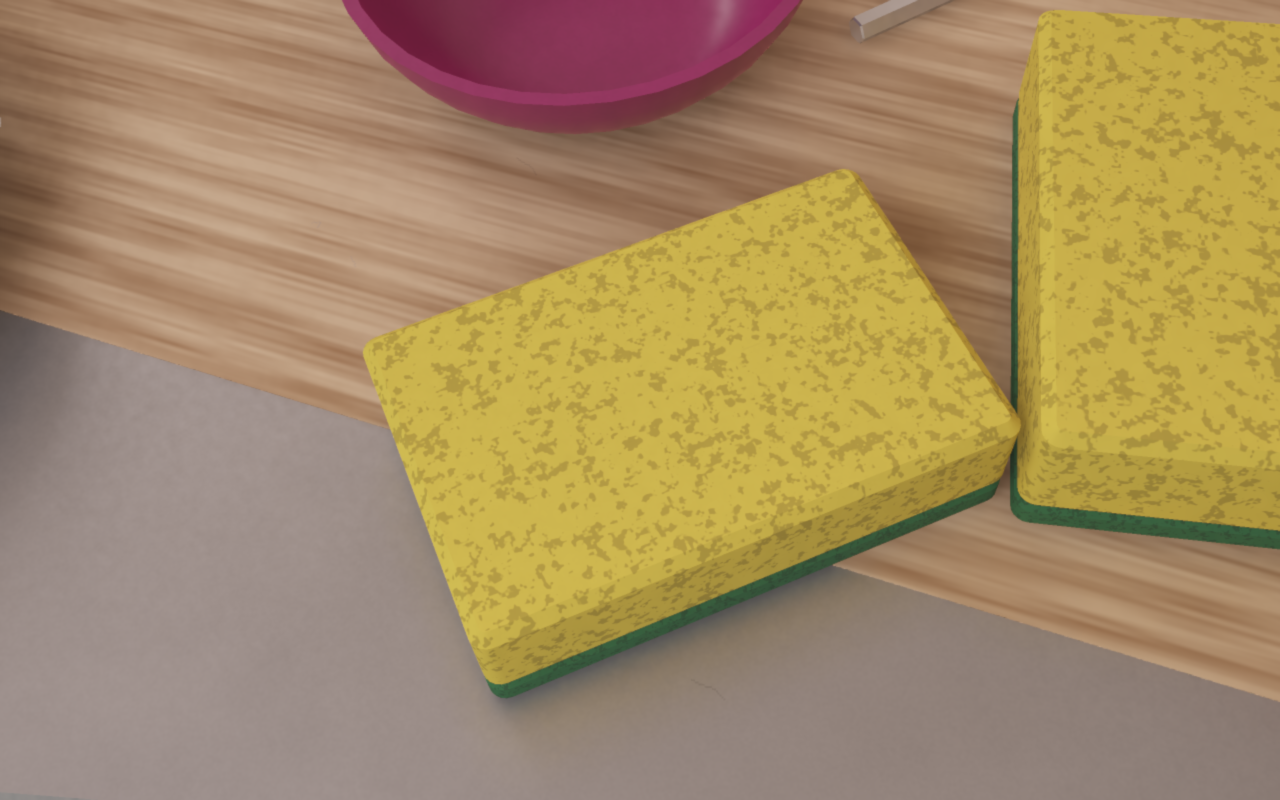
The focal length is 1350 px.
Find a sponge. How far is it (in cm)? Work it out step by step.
Position in the image: (685, 426)
Edge pixels: (426, 523), (950, 314)
Size in pixels = √((950 − 426)² + (523 − 314)²) = 564 px
True size ≈ 9.5 cm
Depth = focal length × true size ÷ size in pixels = 1350 × 9.5 ÷ 564 = 22.7 cm
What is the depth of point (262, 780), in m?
0.222
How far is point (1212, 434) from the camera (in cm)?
21.3
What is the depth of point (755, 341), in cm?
23.1
